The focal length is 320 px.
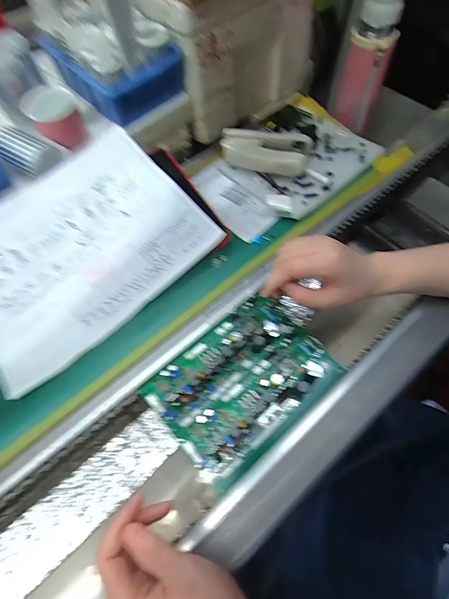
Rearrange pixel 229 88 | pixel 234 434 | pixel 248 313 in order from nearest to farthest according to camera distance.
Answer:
pixel 234 434 < pixel 248 313 < pixel 229 88

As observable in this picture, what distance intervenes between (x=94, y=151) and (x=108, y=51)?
4.78 inches

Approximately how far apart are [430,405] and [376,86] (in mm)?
523

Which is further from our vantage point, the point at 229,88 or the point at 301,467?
the point at 229,88

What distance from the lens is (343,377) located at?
1.129 ft

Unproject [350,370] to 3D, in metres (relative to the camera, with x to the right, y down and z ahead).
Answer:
(0.136, 0.077, 0.349)

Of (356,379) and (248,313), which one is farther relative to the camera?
(248,313)

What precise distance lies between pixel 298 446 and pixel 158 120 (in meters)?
0.475

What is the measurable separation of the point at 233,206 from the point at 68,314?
0.831ft

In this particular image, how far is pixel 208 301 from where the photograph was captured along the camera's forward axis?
1.229 ft

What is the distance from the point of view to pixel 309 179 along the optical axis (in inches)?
17.35

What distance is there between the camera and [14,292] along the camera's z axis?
374 mm

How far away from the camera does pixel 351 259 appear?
0.299 m

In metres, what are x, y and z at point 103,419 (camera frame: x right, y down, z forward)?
(-0.127, 0.125, 0.335)

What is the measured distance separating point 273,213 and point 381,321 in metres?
0.226

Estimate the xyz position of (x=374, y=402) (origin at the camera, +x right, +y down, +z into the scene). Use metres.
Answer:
(0.153, 0.105, 0.326)

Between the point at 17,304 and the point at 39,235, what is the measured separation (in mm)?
86

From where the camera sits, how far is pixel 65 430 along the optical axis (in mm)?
319

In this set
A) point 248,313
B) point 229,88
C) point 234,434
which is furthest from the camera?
point 229,88

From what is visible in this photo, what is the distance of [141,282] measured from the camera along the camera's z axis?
38.5 centimetres

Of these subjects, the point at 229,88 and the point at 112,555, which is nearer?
the point at 112,555

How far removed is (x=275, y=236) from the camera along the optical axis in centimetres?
41.7

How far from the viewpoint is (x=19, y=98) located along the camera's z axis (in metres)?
0.437
